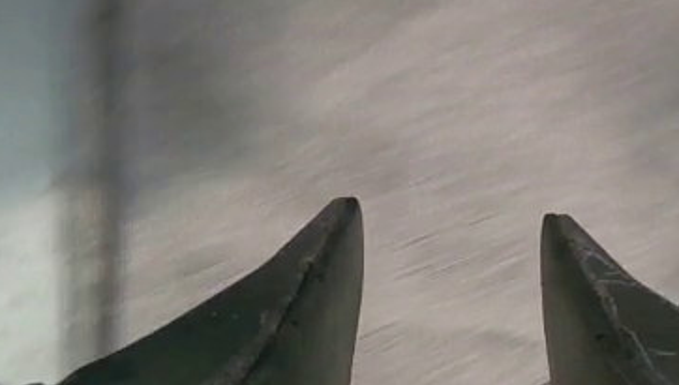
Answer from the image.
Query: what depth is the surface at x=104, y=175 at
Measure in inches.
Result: 5.8 inches
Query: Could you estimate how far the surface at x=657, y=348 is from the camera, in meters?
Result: 0.081 meters
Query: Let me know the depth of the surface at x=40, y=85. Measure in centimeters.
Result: 13.2 centimeters
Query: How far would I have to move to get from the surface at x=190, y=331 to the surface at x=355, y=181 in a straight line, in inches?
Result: 3.8 inches
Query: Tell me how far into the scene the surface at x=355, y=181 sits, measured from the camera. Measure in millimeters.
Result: 186 millimeters
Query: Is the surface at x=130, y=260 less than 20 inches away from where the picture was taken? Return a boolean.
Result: true
